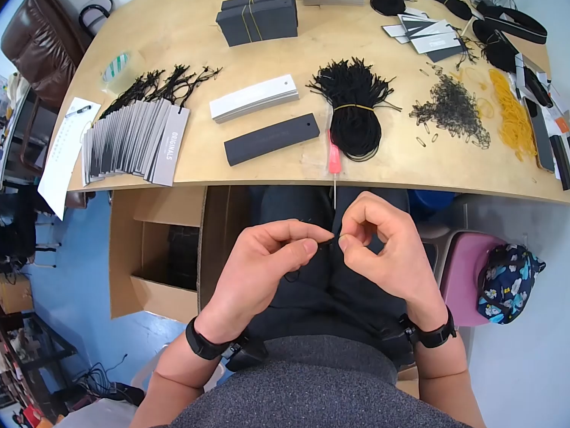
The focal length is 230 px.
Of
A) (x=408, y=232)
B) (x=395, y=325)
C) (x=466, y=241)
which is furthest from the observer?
(x=466, y=241)

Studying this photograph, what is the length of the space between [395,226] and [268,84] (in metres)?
0.250

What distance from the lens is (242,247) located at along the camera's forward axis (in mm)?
218

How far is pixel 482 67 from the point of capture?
27.4cm

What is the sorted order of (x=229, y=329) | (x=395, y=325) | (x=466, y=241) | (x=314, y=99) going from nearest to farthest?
(x=229, y=329) → (x=395, y=325) → (x=314, y=99) → (x=466, y=241)

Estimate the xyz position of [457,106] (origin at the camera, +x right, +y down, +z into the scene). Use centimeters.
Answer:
(28.3, -18.1, 27.7)

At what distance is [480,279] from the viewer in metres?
0.460

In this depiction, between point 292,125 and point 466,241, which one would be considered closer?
point 292,125

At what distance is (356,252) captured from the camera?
0.194 metres

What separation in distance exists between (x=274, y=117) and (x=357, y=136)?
4.68 inches

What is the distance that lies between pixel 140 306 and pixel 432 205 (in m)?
1.190

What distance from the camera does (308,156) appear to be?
0.296 m

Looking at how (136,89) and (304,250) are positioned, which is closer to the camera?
(304,250)

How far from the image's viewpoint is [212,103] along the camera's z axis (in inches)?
11.93

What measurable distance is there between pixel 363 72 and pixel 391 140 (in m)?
0.120

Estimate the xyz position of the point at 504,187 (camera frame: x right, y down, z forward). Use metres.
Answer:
(0.353, -0.044, 0.249)

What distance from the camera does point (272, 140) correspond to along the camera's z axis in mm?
291

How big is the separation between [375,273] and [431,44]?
43.0 centimetres

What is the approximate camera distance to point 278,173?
0.300 metres

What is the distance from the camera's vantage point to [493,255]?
1.493ft

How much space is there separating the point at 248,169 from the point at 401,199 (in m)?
0.274

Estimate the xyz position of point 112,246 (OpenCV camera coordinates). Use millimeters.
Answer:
(-556, 102, 594)

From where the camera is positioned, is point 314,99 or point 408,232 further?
point 314,99
